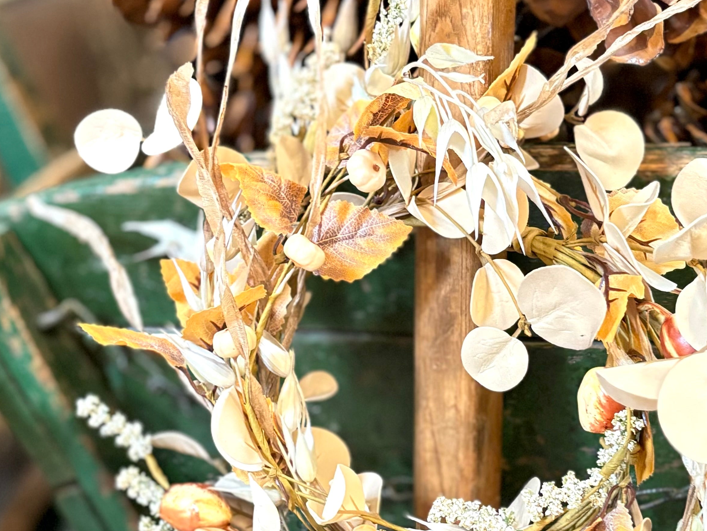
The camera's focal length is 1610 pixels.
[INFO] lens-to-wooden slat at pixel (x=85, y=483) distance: 25.5 inches
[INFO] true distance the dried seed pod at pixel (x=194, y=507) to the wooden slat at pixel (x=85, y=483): 6.1 inches
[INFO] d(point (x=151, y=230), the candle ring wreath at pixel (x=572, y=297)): 7.1 inches
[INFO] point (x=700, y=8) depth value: 19.9 inches
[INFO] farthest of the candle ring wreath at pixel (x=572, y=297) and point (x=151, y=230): point (x=151, y=230)
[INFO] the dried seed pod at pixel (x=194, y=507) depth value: 19.9 inches
